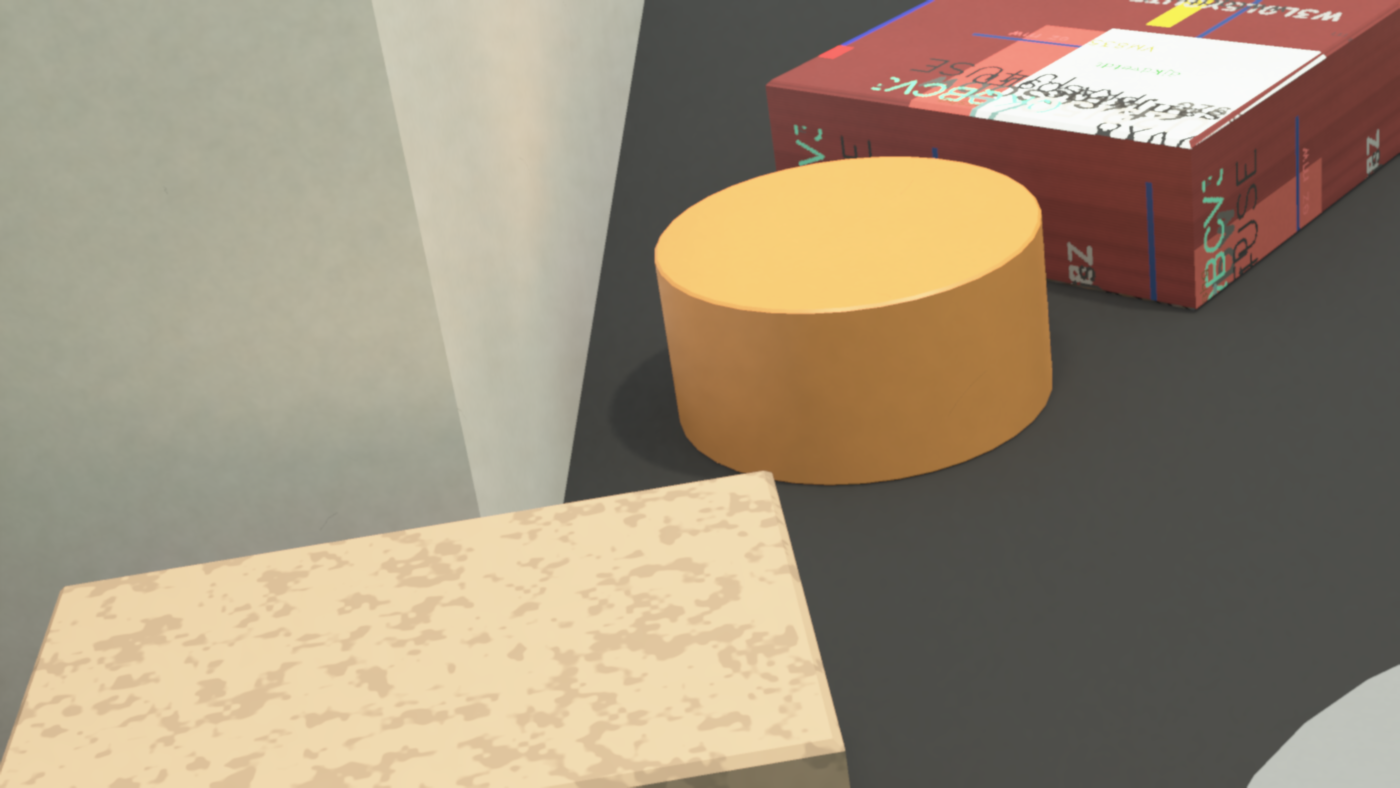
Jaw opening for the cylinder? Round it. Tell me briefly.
5 cm, roughly.

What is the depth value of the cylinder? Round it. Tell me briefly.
Roughly 27 cm from the viewpoint.

